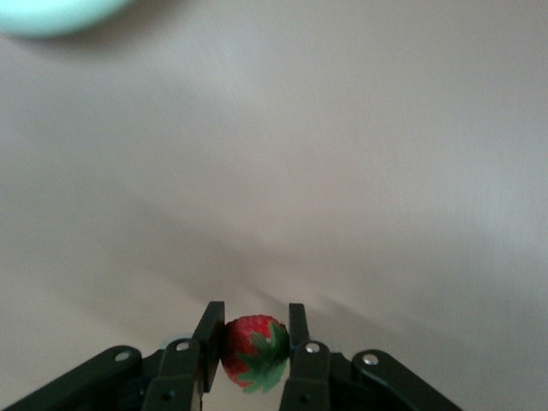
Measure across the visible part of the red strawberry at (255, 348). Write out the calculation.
Actual size ≈ 3.1 cm
Endpoints: (255, 315), (255, 390)
Size in pixels = 390 - 315 = 75 px
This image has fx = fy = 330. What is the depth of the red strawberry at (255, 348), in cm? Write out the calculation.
Depth = focal length * actual size / size in pixels = 330 * 3.1 / 75 = 13.6 cm
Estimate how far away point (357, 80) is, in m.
0.174
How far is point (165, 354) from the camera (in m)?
0.114
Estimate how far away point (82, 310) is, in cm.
22.1
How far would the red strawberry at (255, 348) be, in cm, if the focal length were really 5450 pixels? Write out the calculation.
Depth = focal length * actual size / size in pixels = 5450 * 3.1 / 75 = 225.3 cm
